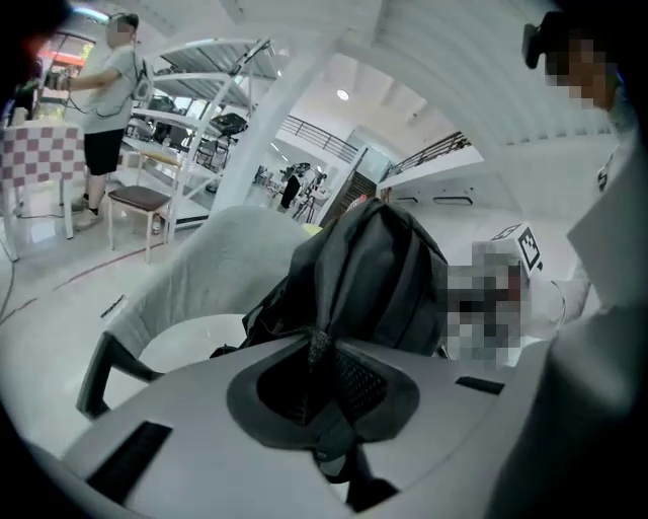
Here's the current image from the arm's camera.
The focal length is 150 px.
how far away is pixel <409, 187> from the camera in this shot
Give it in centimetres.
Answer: 362.0cm
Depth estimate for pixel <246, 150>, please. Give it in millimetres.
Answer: 1146mm
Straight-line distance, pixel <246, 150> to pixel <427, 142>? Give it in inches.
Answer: 284.5in
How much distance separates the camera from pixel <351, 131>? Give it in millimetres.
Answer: 5204mm
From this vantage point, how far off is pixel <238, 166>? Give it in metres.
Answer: 1.201m
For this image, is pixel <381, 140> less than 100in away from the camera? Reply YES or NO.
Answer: NO
